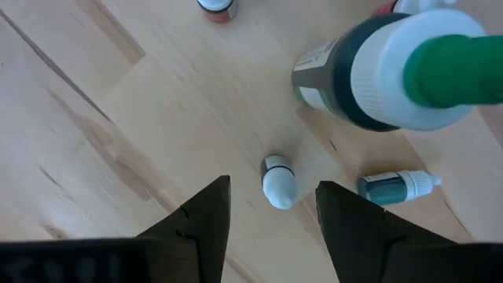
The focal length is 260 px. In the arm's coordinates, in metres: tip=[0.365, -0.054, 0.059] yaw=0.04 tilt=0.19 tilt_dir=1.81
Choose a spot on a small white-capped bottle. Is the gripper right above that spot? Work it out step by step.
Small white-capped bottle: at (277, 181)
Spot straight below the gripper: (275, 176)
Offset right in the image ≈ 0.001 m
Offset up in the image ≈ -0.003 m
Image right, in the arm's axes = (cos(yaw), sin(yaw)) = (cos(0.04), sin(0.04)) = (0.999, 0.040)
Image up, in the arm's axes = (-sin(yaw), cos(yaw)) = (-0.040, 0.999)
Move = offset right × image right + offset up × image up = 0.001 × (0.999, 0.040) + (-0.003) × (-0.040, 0.999) = (0.001, -0.003) m
Target = tip + move = (0.365, -0.054) + (0.001, -0.003) = (0.366, -0.057) m
Distance to move = √(0.001² + (-0.003)²) = 0.003 m
Lined up (within 0.02 m)? 0.003 < 0.02, so yes
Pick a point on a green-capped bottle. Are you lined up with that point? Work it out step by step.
Green-capped bottle: at (393, 71)
Spot straight below the gripper: (275, 176)
Offset right in the image ≈ 0.024 m
Offset up in the image ≈ 0.043 m
Image right, in the arm's axes = (cos(yaw), sin(yaw)) = (cos(0.04), sin(0.04)) = (0.999, 0.040)
Image up, in the arm's axes = (-sin(yaw), cos(yaw)) = (-0.040, 0.999)
Move = offset right × image right + offset up × image up = 0.024 × (0.999, 0.040) + 0.043 × (-0.040, 0.999) = (0.022, 0.044) m
Target = tip + move = (0.365, -0.054) + (0.022, 0.044) = (0.387, -0.010) m
Distance to move = √(0.022² + 0.044²) = 0.049 m
Lined up (within 0.02 m)? 0.049 ≥ 0.02, so no
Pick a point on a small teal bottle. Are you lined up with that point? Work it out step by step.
Small teal bottle: at (397, 186)
Spot straight below the gripper: (275, 176)
Offset right in the image ≈ 0.073 m
Offset up in the image ≈ -0.012 m
Image right, in the arm's axes = (cos(yaw), sin(yaw)) = (cos(0.04), sin(0.04)) = (0.999, 0.040)
Image up, in the arm's axes = (-sin(yaw), cos(yaw)) = (-0.040, 0.999)
Move = offset right × image right + offset up × image up = 0.073 × (0.999, 0.040) + (-0.012) × (-0.040, 0.999) = (0.073, -0.009) m
Target = tip + move = (0.365, -0.054) + (0.073, -0.009) = (0.438, -0.063) m
Distance to move = √(0.073² + (-0.009)²) = 0.074 m
Lined up (within 0.02 m)? 0.074 ≥ 0.02, so no
